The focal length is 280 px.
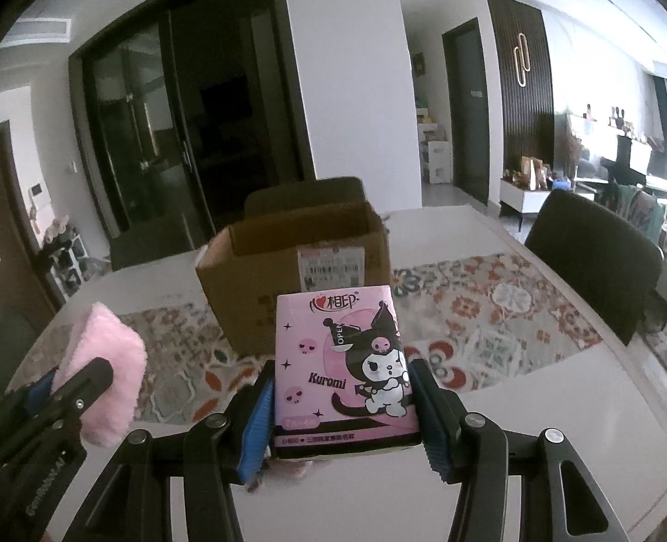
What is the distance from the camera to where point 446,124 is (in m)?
3.14

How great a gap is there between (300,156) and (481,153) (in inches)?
90.64

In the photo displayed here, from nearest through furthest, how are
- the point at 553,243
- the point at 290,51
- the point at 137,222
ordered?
the point at 553,243, the point at 290,51, the point at 137,222

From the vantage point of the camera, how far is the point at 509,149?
2107 millimetres

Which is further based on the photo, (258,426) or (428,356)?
(428,356)

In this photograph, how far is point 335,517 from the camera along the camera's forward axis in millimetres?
186

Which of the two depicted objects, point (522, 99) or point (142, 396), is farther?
point (522, 99)

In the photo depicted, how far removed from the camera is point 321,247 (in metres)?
0.31

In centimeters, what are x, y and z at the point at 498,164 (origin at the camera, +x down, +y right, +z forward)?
(-106.0, 157.3, 227.7)

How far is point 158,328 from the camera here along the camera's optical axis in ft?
1.59

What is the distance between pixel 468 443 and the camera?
0.06 m

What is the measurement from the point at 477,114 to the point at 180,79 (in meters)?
2.85

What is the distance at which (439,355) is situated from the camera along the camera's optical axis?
33.7cm

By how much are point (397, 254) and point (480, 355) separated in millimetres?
297

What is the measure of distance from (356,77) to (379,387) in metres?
1.57

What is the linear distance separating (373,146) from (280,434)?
1.56m

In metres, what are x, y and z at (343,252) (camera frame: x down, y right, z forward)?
(-0.020, 0.011, 0.312)

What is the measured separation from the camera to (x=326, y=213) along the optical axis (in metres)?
0.43

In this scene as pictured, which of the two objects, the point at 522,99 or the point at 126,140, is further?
the point at 522,99

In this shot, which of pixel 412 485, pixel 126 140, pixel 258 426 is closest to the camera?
pixel 258 426

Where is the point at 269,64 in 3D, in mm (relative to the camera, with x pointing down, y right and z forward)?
(-1197, -381, 1293)

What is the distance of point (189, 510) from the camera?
3.8 cm

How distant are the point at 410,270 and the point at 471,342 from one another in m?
0.20
